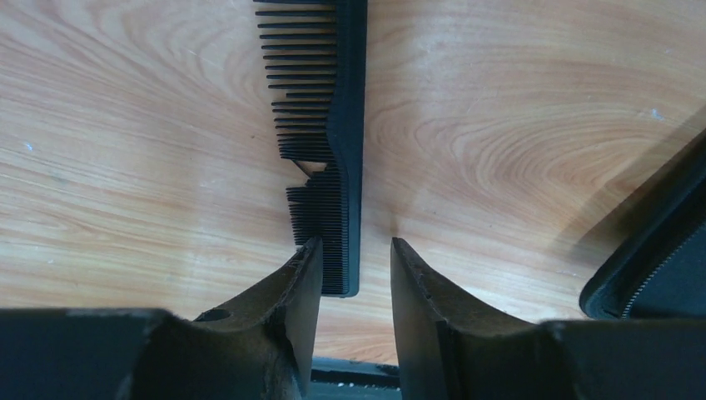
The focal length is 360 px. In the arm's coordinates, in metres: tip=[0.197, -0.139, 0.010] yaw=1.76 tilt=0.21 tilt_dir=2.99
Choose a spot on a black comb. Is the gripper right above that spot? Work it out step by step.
Black comb: pixel (312, 35)
Spot straight below the gripper: (356, 245)
Offset right in the picture ≈ -0.013 m
Offset up in the picture ≈ 0.082 m
Picture right, in the arm's axes = (cos(yaw), sin(yaw)) = (cos(1.76), sin(1.76)) = (-0.188, 0.982)
Picture up, in the arm's axes = (-sin(yaw), cos(yaw)) = (-0.982, -0.188)
Move = offset right × picture right + offset up × picture up = -0.013 × (-0.188, 0.982) + 0.082 × (-0.982, -0.188) = (-0.078, -0.028) m
Target = tip + move = (0.197, -0.139) + (-0.078, -0.028) = (0.119, -0.167) m
Length of the move = √((-0.078)² + (-0.028)²) = 0.083 m
Lined up (within 0.02 m)? 0.083 ≥ 0.02, so no
